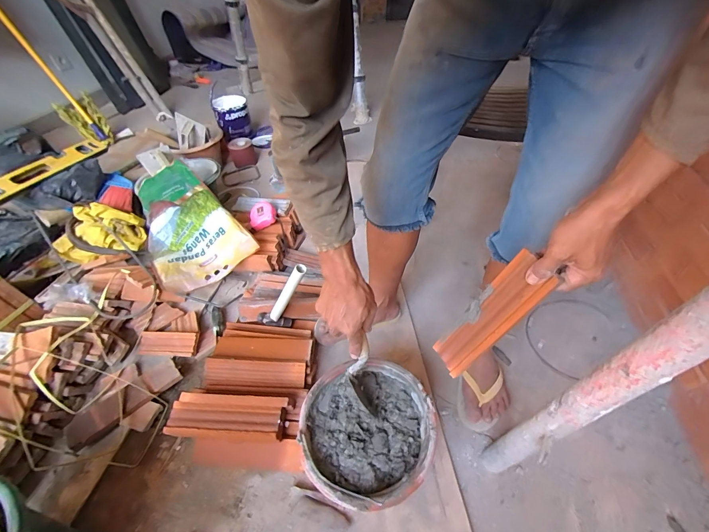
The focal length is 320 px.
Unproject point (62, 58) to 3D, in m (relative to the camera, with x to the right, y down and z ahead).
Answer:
(-1.593, -1.134, 1.738)

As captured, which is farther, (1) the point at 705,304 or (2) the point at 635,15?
(2) the point at 635,15

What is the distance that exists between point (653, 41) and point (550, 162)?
0.15 meters

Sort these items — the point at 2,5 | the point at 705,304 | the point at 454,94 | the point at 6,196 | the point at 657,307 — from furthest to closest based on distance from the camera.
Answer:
the point at 2,5
the point at 6,196
the point at 657,307
the point at 454,94
the point at 705,304

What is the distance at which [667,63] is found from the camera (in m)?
0.36

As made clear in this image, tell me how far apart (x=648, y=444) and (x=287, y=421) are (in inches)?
30.03

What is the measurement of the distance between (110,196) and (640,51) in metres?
1.33

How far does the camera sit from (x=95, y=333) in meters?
0.79

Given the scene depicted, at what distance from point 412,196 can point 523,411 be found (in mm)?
556

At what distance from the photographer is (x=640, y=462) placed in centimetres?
65.3

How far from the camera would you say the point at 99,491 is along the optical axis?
63.3cm

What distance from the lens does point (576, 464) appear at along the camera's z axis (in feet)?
2.13

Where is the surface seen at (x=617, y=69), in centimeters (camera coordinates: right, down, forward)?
(31.2, -23.3, 37.8)

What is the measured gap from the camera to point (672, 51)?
1.172ft

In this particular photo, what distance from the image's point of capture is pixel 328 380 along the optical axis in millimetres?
635

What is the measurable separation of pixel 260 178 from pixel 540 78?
1.18 m

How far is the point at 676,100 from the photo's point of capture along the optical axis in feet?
0.96

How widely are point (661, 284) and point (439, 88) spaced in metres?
0.78

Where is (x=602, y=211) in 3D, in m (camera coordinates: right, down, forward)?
(0.264, -0.058, 0.339)

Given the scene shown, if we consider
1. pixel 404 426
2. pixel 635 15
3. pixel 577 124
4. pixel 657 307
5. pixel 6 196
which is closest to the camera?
pixel 635 15

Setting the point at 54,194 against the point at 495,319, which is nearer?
the point at 495,319

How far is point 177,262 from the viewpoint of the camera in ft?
3.05

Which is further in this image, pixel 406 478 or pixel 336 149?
pixel 406 478
